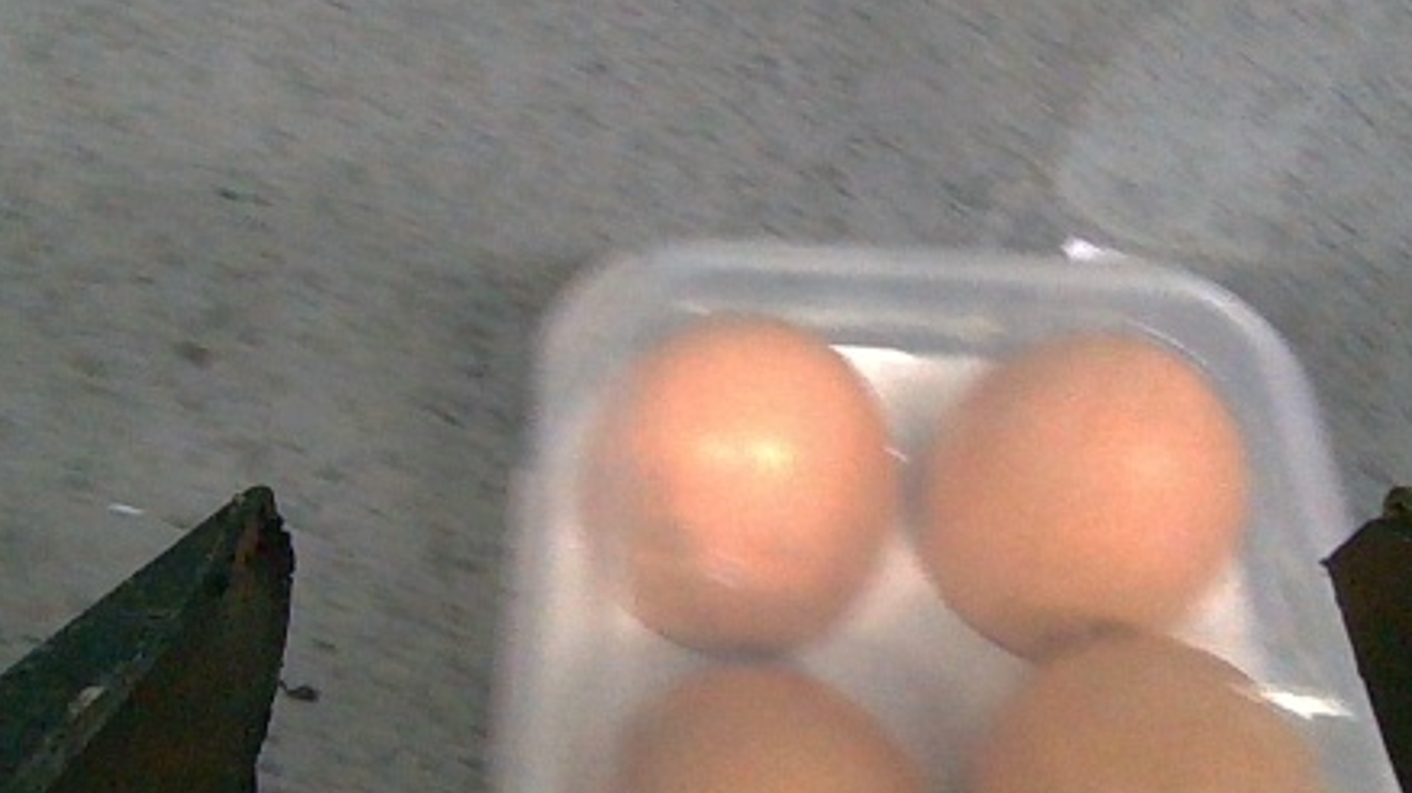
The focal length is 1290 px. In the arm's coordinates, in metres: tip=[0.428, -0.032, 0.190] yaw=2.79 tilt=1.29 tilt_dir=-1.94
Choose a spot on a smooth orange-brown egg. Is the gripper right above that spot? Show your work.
Smooth orange-brown egg: pixel (739, 465)
Where the gripper would land: (748, 741)
Offset right in the picture: about -0.002 m
Offset up in the picture: about 0.030 m
Picture right, in the arm's axes = (cos(yaw), sin(yaw)) = (cos(2.79), sin(2.79)) = (-0.939, 0.344)
Picture up, in the arm's axes = (-sin(yaw), cos(yaw)) = (-0.344, -0.939)
Move = offset right * picture right + offset up * picture up = -0.002 * (-0.939, 0.344) + 0.030 * (-0.344, -0.939) = (-0.008, -0.029) m
New position = tip + move = (0.428, -0.032) + (-0.008, -0.029) = (0.420, -0.061) m
Distance to move = sqrt((-0.008)^2 + (-0.029)^2) = 0.030 m
Lined up (within 0.02 m)? 0.030 >= 0.02, so no
